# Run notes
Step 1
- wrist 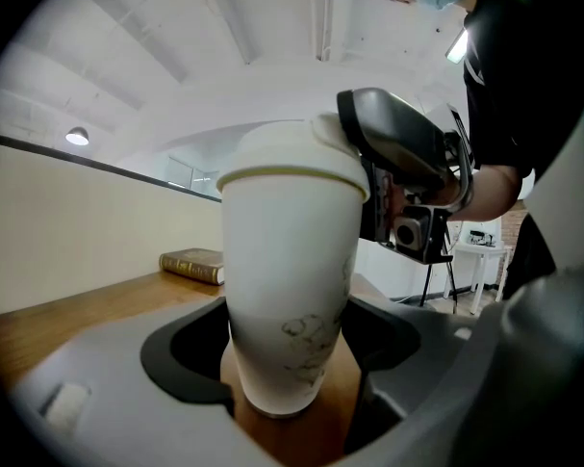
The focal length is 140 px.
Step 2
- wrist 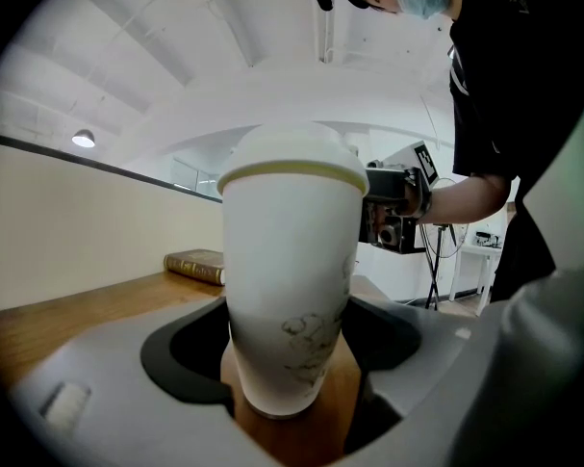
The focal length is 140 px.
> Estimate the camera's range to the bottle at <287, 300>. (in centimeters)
Approximately 5.5 centimeters
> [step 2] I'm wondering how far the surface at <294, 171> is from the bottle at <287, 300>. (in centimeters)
Approximately 5.0 centimeters
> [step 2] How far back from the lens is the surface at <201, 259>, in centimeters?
Approximately 36.9 centimeters
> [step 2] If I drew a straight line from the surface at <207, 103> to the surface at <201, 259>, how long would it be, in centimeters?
Approximately 272.6 centimeters
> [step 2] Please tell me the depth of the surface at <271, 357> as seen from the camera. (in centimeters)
Approximately 6.0 centimeters
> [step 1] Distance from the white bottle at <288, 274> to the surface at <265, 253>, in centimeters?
Approximately 1.5 centimeters
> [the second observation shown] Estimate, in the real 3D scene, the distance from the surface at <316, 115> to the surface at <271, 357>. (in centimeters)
Approximately 204.2 centimeters
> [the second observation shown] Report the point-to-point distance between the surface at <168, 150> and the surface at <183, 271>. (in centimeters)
Approximately 290.0 centimeters
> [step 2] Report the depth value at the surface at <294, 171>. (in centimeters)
Approximately 5.0 centimeters
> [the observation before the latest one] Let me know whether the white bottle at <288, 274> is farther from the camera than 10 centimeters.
No
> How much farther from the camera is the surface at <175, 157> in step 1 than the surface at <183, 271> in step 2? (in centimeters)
223.2 centimeters
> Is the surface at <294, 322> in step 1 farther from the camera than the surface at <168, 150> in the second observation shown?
No
